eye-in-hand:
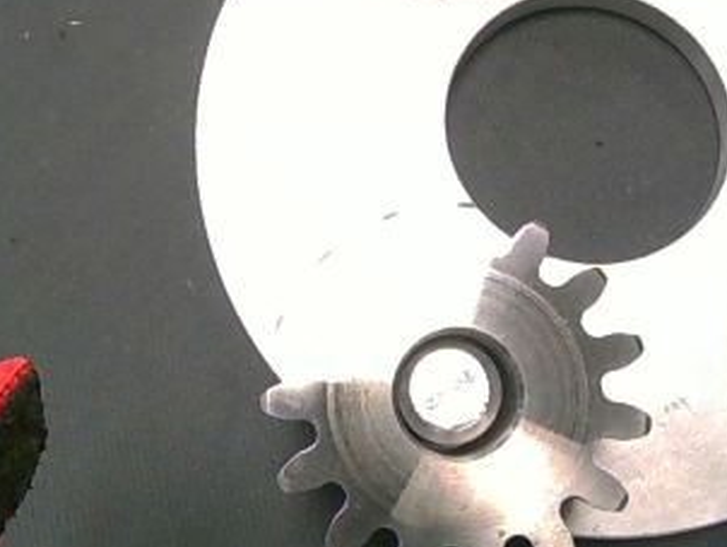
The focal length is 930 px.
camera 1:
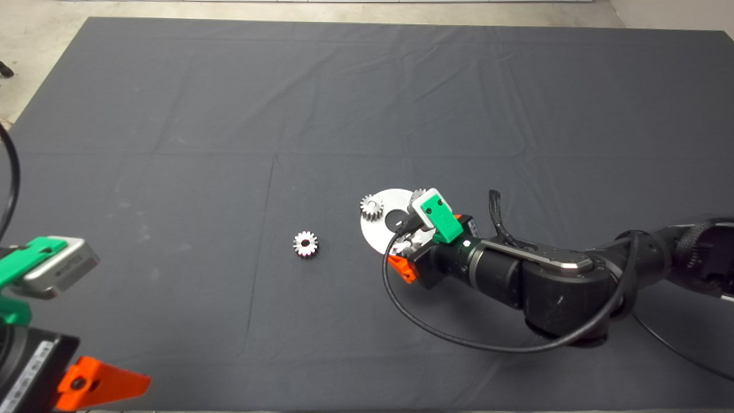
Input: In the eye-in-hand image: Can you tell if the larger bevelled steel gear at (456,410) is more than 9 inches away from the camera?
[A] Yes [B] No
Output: [B] No
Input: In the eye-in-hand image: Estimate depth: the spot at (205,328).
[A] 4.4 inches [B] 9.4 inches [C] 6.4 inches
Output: [C] 6.4 inches
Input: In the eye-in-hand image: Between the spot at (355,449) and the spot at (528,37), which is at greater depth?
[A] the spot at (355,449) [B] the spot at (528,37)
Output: [B] the spot at (528,37)
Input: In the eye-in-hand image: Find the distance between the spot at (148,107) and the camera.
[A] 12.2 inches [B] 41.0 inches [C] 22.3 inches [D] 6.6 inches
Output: [D] 6.6 inches
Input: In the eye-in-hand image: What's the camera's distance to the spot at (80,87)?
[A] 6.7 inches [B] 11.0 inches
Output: [A] 6.7 inches
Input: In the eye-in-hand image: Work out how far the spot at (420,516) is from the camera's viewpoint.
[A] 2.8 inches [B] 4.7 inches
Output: [B] 4.7 inches
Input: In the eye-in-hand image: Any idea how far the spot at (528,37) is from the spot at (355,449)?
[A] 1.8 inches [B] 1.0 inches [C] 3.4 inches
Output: [C] 3.4 inches
